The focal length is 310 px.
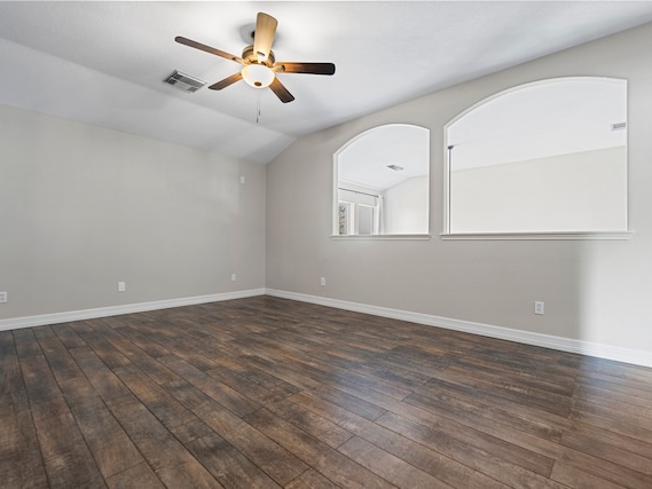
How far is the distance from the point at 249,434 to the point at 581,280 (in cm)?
307

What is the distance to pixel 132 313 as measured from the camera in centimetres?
417

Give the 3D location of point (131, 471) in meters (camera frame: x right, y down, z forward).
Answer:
(-0.84, 0.98, 1.30)

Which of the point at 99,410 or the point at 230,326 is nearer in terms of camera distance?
the point at 99,410

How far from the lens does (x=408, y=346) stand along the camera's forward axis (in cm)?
299

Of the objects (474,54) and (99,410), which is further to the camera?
(474,54)

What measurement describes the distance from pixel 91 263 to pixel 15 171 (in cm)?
129

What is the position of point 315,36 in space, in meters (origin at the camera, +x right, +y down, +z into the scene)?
(-0.10, -1.82, 2.69)

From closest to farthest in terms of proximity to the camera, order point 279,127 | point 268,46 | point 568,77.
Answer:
point 268,46 < point 568,77 < point 279,127

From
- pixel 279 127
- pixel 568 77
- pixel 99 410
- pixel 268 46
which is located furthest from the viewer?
pixel 279 127

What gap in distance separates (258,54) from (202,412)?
8.63 feet

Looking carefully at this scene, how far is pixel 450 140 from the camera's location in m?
5.77

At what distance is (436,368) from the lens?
8.14ft

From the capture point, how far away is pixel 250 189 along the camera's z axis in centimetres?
573

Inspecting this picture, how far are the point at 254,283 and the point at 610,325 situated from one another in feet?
16.0

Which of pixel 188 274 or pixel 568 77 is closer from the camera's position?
pixel 568 77

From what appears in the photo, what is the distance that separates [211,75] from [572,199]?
684cm

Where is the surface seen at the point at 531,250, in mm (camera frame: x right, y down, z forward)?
(2033, 57, 3143)

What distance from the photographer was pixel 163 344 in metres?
2.94

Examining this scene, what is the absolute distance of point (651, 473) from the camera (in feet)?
4.57

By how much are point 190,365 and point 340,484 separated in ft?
5.39

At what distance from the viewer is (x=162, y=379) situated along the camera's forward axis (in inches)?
86.0

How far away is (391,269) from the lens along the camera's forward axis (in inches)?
163
